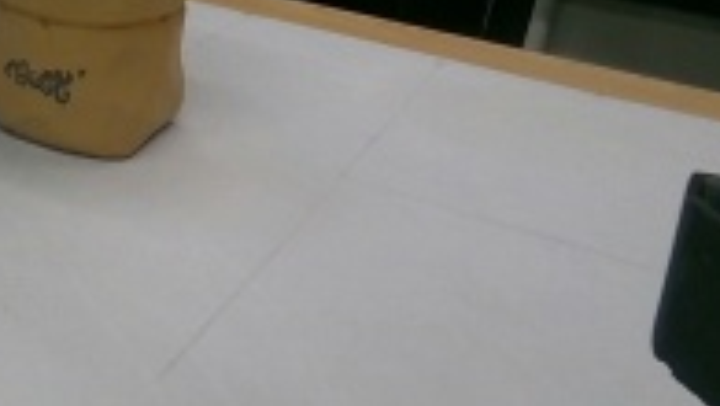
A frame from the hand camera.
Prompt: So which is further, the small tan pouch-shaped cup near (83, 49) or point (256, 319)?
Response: The small tan pouch-shaped cup near (83, 49)

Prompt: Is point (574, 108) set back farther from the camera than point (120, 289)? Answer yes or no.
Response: Yes

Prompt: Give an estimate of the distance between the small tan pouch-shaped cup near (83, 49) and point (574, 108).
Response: Roughly 0.240 metres

